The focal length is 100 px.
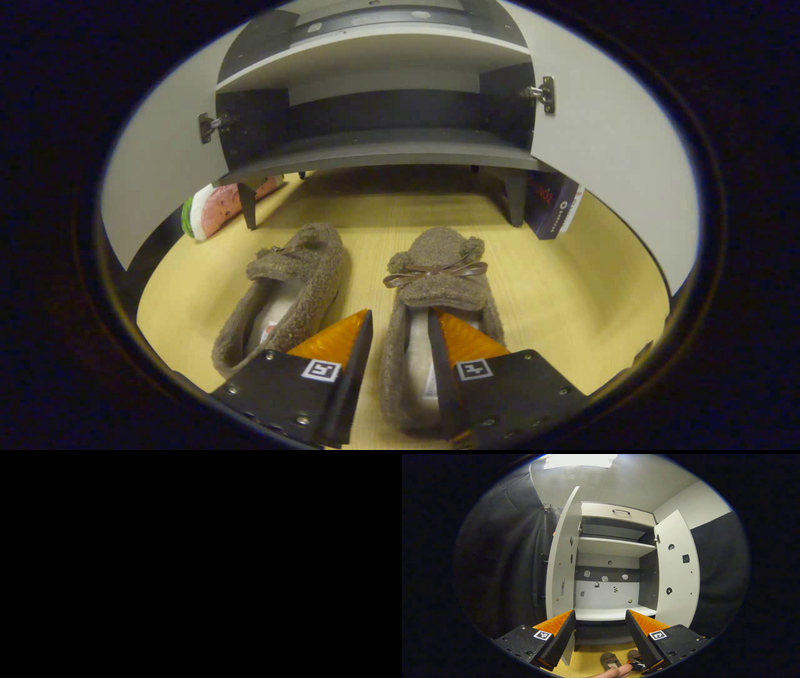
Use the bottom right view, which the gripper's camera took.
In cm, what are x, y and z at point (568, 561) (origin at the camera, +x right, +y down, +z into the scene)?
(-10.1, -2.2, 29.8)

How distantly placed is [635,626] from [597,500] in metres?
2.18

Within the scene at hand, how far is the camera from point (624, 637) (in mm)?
460

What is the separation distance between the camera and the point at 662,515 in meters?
1.43

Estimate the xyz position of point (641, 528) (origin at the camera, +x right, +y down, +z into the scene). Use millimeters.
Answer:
(264, -297, 557)

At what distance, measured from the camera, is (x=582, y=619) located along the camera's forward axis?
398mm

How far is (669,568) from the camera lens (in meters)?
0.40

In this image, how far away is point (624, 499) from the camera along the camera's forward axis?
146.4 centimetres

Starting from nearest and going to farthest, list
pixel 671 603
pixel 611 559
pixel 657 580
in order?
1. pixel 671 603
2. pixel 657 580
3. pixel 611 559

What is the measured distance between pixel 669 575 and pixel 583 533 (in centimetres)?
65.0

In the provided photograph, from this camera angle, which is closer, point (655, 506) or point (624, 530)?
point (624, 530)

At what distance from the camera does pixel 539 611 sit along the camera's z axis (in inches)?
24.01

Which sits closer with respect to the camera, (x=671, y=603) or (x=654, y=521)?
(x=671, y=603)

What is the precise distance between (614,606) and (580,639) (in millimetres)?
362

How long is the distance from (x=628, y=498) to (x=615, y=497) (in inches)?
9.72

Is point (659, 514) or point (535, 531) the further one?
point (659, 514)

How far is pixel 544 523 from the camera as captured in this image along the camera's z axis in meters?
0.74

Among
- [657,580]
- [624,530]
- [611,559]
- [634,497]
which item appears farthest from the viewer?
[634,497]

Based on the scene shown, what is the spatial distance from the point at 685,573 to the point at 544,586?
894mm

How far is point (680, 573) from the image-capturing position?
32.7 cm

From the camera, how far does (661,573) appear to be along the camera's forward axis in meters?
0.47

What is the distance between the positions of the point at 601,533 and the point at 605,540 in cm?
23.8

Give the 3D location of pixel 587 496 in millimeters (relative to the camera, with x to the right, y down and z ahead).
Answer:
(-252, -1564, 1443)
